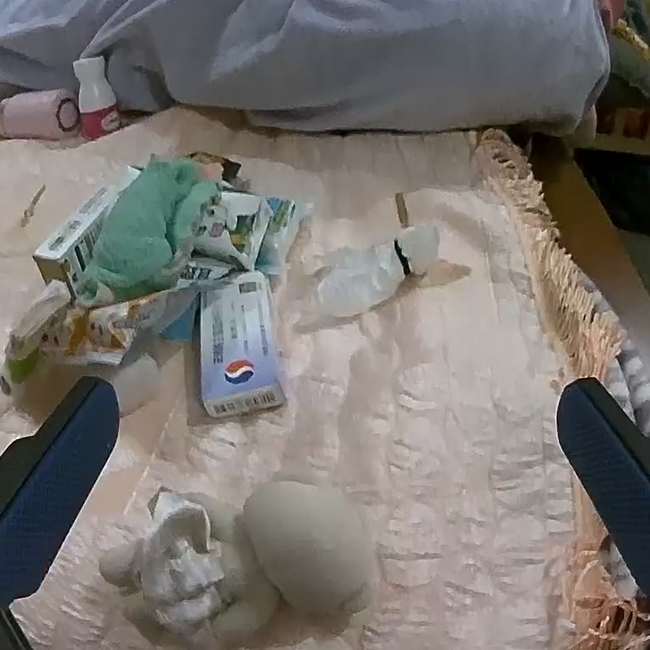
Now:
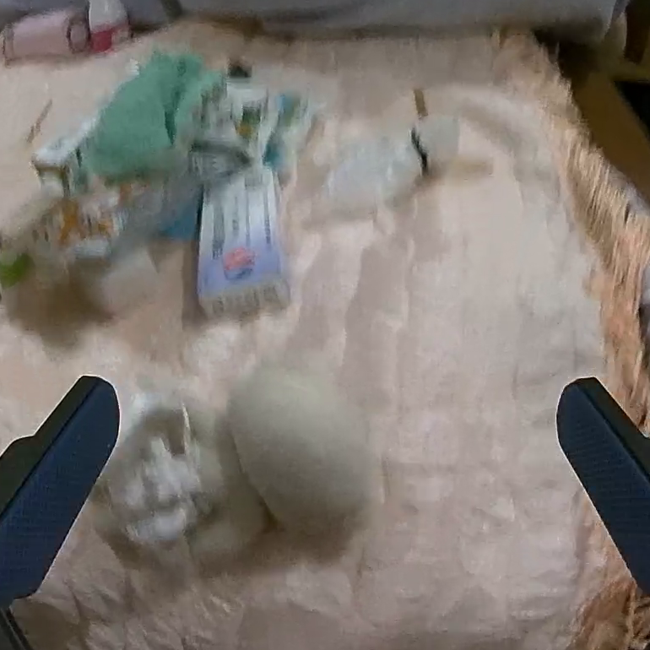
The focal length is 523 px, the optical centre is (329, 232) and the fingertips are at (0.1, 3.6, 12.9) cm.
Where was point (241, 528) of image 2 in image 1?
[258, 611]
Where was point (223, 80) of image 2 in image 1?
[218, 188]
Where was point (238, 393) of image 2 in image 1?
[251, 497]
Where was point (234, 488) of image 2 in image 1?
[251, 579]
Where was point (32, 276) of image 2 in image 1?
[40, 372]
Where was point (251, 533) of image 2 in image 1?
[266, 615]
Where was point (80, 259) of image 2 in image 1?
[91, 364]
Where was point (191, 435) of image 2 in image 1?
[211, 534]
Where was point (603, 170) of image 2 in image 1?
[571, 272]
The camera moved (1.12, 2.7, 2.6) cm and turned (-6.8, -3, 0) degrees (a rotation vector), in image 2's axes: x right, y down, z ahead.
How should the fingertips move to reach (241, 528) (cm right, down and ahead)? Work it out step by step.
In image 1: (258, 611)
Lens distortion: too large to triangulate
Depth by eye ≈ 15.9 cm
Right of the camera ≈ -3.0 cm
Down from the camera ≈ 10.3 cm
From the fingertips = (right, down, depth) - fingertips = (-3.0, 10.3, 15.9) - (0.1, 3.6, 12.9) = (-3.1, 6.7, 3.0) cm
Would the fingertips close on that exact spot? no
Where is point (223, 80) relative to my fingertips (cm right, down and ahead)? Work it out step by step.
In image 1: (218, 188)
Lens distortion: too large to triangulate
Depth by eye ≈ 31.9 cm
Right of the camera ≈ -6.8 cm
Down from the camera ≈ -9.7 cm
From the fingertips = (right, down, depth) - fingertips = (-6.8, -9.7, 31.9) - (0.1, 3.6, 12.9) = (-6.9, -13.3, 19.0) cm
Would the fingertips close on that exact spot? no
